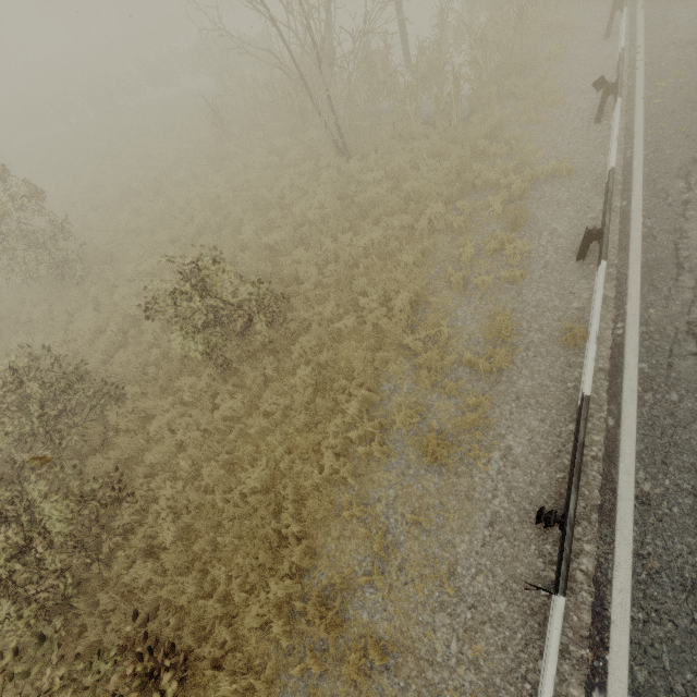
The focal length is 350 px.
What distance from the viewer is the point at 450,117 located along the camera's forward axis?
35.0 ft

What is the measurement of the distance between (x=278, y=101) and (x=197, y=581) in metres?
16.1

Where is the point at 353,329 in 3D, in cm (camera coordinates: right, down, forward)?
(11, -42, 759)

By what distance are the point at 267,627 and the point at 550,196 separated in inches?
393

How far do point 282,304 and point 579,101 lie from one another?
32.9 ft

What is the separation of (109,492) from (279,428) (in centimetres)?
311

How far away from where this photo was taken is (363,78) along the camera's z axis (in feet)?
43.5

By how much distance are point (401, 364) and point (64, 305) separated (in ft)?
35.8

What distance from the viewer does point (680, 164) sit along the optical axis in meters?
7.23

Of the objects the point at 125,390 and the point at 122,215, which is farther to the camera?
the point at 122,215

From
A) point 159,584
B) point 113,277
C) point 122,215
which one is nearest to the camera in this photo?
point 159,584

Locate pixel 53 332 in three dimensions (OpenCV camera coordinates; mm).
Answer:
(-8506, -456, 10062)

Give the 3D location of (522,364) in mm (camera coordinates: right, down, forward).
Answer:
(3000, 273, 6020)

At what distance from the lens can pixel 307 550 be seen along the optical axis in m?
5.35

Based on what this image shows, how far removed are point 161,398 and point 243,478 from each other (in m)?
3.15

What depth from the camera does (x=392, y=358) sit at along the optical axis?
6.89 metres

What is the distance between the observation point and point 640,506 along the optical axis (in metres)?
4.39

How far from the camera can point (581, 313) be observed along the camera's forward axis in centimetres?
622

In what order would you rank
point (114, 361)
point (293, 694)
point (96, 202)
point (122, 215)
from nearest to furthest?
point (293, 694) < point (114, 361) < point (122, 215) < point (96, 202)

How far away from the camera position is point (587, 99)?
9688mm

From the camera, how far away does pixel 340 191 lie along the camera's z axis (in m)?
10.0

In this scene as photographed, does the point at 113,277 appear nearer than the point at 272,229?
No

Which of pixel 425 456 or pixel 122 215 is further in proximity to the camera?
pixel 122 215
